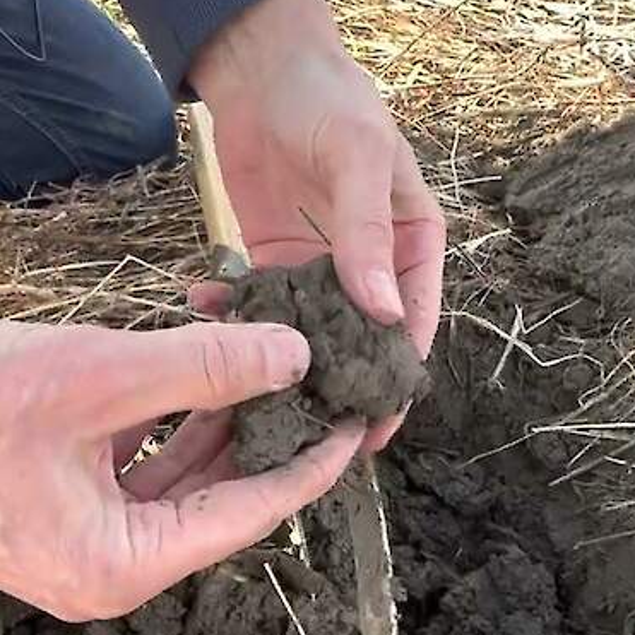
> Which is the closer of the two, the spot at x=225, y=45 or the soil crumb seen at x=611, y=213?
the spot at x=225, y=45
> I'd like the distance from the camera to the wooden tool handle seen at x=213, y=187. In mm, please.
about 479 mm
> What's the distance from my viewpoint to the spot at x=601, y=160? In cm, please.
about 52.0 cm
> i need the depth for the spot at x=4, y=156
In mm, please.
about 568 mm
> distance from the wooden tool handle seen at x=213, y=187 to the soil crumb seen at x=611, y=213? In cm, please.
about 14.1 cm
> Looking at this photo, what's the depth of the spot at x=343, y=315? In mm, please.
about 351 mm
